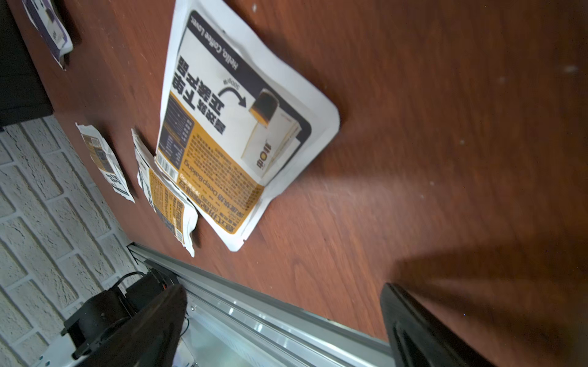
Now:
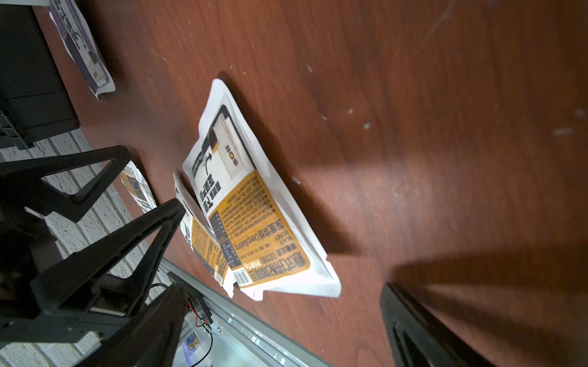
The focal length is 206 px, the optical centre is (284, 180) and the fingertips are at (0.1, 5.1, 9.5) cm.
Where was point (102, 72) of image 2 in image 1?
[60, 31]
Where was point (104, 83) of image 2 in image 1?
[63, 43]
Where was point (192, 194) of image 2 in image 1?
[148, 147]
